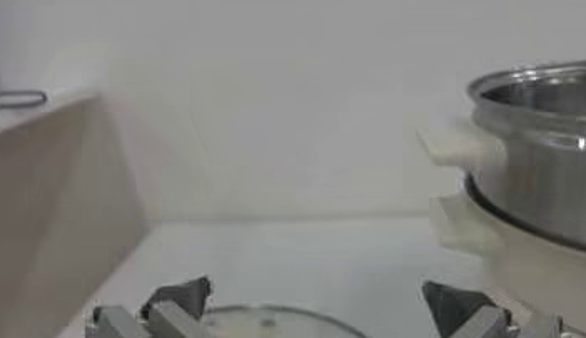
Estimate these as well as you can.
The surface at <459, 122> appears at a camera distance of 39.1 cm.
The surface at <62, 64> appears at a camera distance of 74.1 cm.
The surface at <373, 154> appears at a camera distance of 72.2 cm.
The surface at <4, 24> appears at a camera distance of 73.8 cm.
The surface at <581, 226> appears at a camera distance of 29.1 cm.
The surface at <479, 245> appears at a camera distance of 35.2 cm.
